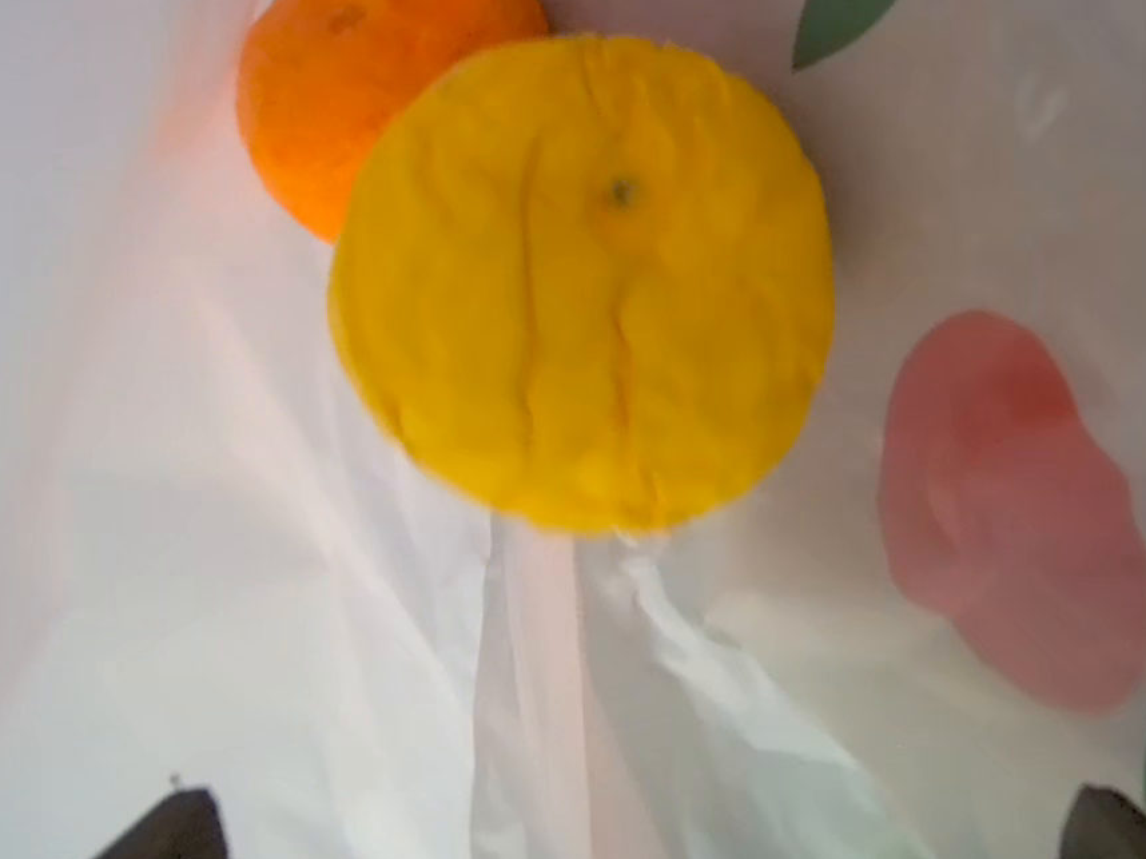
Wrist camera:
If a detector's box slid from the yellow fruit at (584,286) onto the orange at (359,62) by mistake, did it slide right or left?

left

Suppose a detector swapped the horizontal pixel positions of the yellow fruit at (584,286) and the orange at (359,62), with x growing rightward. Would the x-value it gives the orange at (359,62) be too small or too large?

too large

Cutting away the image from the bottom up, is the yellow fruit at (584,286) gone before the orange at (359,62)?

yes

